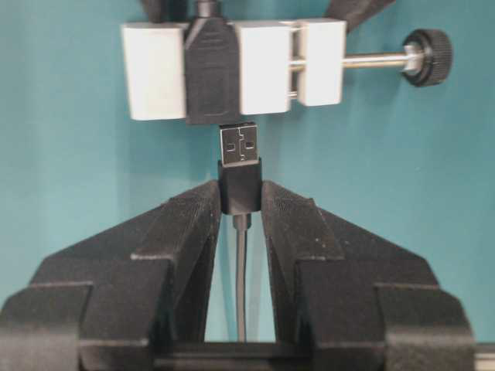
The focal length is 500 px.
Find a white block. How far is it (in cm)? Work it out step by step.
Location: (153, 46)
Edge pixels: (152, 24), (155, 119)
Apparent size = √((155 − 152)² + (119 − 24)²) = 95 px
Actual size ≈ 2.7 cm
Depth = focal length × actual size ÷ apparent size = 500 × 2.7 ÷ 95 = 14.2 cm
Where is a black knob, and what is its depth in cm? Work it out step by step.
Location: (434, 42)
Edge pixels: (428, 29), (428, 85)
Apparent size = 85 − 29 = 56 px
Actual size ≈ 1.9 cm
Depth = focal length × actual size ÷ apparent size = 500 × 1.9 ÷ 56 = 17.0 cm
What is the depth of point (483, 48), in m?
0.20
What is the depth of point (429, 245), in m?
0.23
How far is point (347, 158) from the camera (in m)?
0.20
